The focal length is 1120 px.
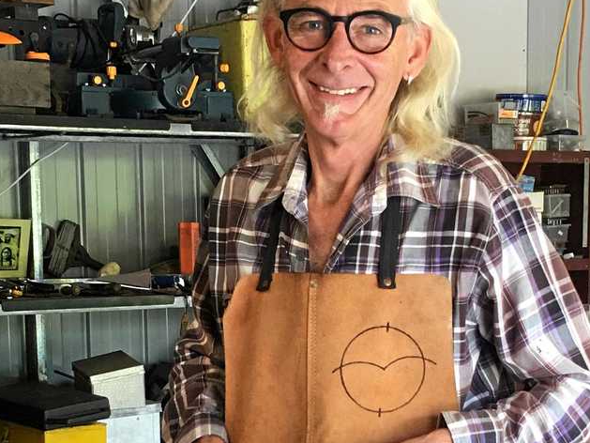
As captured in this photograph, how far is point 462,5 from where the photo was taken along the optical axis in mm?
4815

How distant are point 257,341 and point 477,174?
35 centimetres

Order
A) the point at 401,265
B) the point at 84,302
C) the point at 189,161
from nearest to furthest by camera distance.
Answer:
1. the point at 401,265
2. the point at 84,302
3. the point at 189,161

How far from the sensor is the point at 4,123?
3.51 m

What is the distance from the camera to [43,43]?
374 cm

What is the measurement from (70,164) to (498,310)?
10.1 ft

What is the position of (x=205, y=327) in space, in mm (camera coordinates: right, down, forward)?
(-125, 148, 1572)

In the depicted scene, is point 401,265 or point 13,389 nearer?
point 401,265

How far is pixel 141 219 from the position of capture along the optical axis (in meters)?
4.35

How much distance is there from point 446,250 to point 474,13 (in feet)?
12.0

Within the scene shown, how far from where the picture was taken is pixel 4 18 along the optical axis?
3.62 meters

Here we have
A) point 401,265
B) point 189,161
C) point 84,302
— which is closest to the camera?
point 401,265

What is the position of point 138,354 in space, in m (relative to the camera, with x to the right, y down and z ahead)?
(-0.61, 0.52, 4.36)

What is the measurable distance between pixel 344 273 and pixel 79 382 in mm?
2582

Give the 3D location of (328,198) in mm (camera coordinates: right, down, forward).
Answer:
(45, -30, 1473)

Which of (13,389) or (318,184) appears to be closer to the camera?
(318,184)

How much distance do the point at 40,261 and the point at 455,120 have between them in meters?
1.82

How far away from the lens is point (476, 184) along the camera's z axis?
1.37 metres

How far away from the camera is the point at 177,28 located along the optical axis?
13.1ft

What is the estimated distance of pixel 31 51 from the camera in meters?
3.70

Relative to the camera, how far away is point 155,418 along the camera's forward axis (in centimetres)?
379

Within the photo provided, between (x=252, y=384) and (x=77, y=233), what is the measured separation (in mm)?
2897

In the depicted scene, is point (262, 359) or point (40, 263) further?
point (40, 263)
